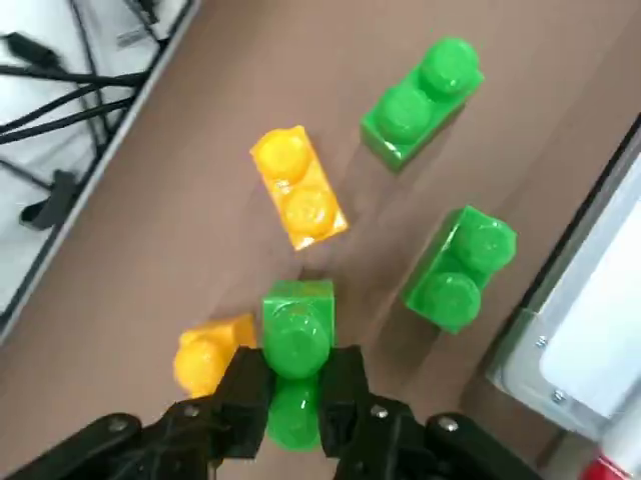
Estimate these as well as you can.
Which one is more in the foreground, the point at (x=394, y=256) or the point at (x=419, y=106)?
point at (x=419, y=106)
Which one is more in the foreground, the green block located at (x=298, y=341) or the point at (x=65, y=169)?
green block located at (x=298, y=341)
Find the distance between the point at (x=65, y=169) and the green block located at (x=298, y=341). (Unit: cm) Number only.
23.8
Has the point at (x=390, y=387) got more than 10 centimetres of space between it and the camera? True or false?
True
